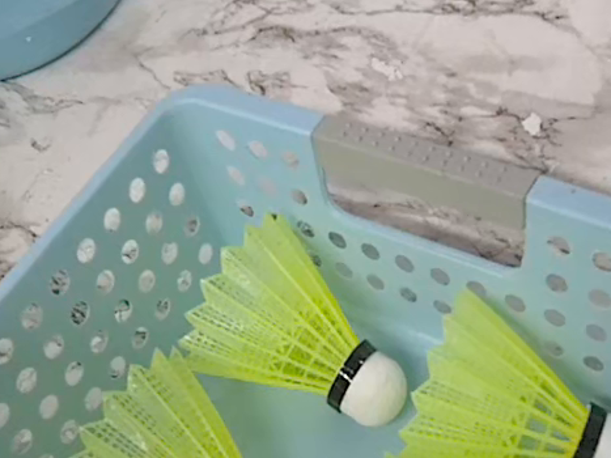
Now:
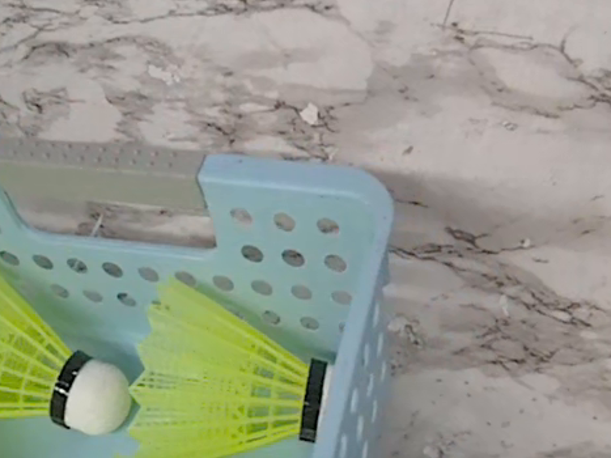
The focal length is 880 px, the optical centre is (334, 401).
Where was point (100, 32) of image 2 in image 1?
[326, 20]
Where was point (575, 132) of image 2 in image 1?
out of view
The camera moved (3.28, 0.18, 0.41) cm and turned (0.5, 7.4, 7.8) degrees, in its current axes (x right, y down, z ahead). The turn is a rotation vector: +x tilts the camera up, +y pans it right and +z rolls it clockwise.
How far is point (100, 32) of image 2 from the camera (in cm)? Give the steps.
In image 1: (326, 20)
Lens distortion: small, but non-square pixels can throw off triangulation
Estimated depth: about 45.9 cm
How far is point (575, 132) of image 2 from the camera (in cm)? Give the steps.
In image 1: out of view, so can't triangulate
Estimated depth: about 37.4 cm
